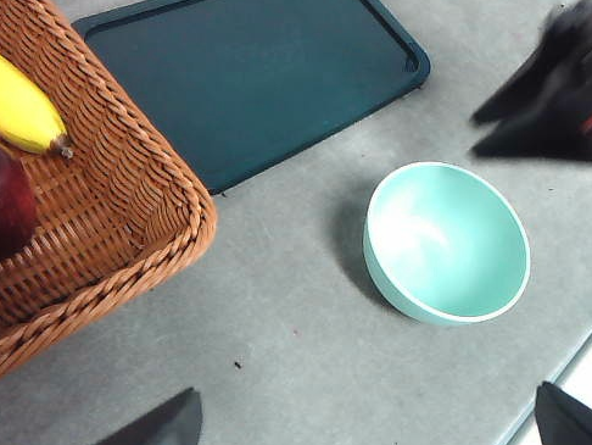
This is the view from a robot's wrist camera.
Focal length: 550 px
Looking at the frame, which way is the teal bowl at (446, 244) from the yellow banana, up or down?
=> Down
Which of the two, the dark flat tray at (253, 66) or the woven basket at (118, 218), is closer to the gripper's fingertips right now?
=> The woven basket
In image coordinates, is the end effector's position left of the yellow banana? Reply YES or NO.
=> NO
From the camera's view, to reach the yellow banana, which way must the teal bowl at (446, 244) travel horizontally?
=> Left
